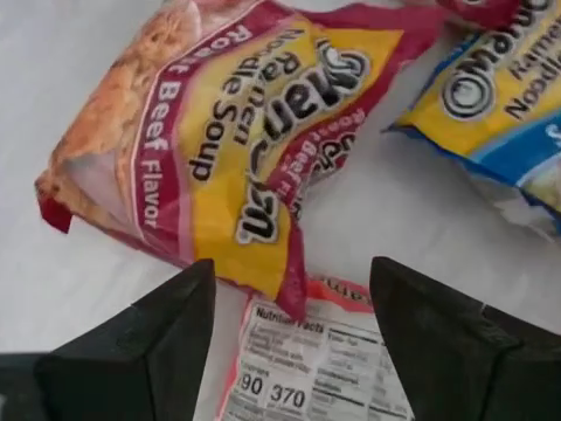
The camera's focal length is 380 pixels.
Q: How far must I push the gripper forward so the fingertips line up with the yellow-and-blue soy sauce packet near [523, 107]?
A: 6.0 centimetres
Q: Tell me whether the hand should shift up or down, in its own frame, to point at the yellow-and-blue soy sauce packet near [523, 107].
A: up
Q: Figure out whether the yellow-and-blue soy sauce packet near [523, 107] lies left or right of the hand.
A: right
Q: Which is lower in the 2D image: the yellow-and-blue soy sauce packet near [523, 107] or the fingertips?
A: the fingertips
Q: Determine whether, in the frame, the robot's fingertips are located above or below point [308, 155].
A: below
